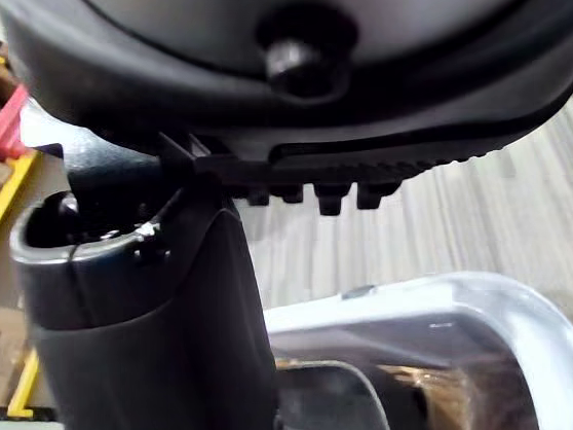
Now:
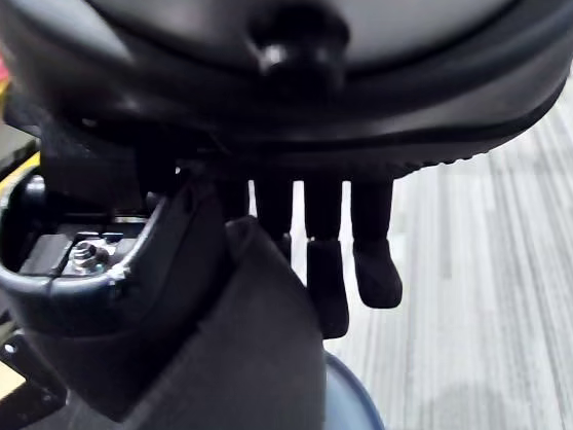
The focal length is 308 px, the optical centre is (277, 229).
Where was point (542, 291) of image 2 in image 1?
out of view
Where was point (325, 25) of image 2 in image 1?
on the gripper
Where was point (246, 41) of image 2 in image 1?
on the gripper
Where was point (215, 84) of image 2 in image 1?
moved
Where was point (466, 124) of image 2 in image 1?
on the gripper
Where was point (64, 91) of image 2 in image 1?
on the gripper
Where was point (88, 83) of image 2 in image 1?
on the gripper
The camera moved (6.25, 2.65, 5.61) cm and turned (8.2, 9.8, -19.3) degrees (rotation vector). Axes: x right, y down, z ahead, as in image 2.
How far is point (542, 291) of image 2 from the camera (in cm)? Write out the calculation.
In image 1: out of view, so can't triangulate
Estimated depth: about 49.0 cm
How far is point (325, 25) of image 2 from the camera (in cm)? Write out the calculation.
In image 1: it moves with the camera, so can't triangulate
Estimated depth: about 4.4 cm
